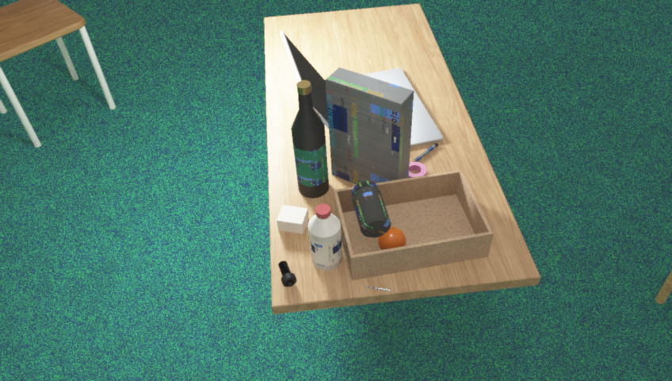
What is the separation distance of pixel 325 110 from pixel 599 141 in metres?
1.529

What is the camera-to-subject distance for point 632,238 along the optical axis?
2.059 metres

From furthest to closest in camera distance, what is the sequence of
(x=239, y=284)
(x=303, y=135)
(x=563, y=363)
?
(x=239, y=284)
(x=563, y=363)
(x=303, y=135)

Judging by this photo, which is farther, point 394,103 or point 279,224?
point 279,224

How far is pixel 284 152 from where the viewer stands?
1.505 m

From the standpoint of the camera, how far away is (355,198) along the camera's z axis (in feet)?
4.038

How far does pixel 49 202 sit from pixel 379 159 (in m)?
1.629

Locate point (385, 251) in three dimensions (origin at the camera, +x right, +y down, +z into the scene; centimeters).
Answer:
(10.0, 12.3, 115.8)

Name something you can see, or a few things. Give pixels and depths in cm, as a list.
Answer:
- bolt [287,275]: 118.1 cm
- bottle [325,239]: 115.2 cm
- block [292,219]: 128.8 cm

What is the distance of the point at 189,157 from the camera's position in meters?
2.486

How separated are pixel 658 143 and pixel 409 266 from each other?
68.97 inches

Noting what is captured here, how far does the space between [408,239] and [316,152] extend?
28.3 cm

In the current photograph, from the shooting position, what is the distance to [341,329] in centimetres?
184.6

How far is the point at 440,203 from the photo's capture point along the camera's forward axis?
1345mm

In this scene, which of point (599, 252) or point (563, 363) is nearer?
point (563, 363)

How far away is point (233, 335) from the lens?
1847mm

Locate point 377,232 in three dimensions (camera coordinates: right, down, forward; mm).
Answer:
(87, 89, 1199)

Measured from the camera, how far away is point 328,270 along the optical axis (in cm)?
122.3
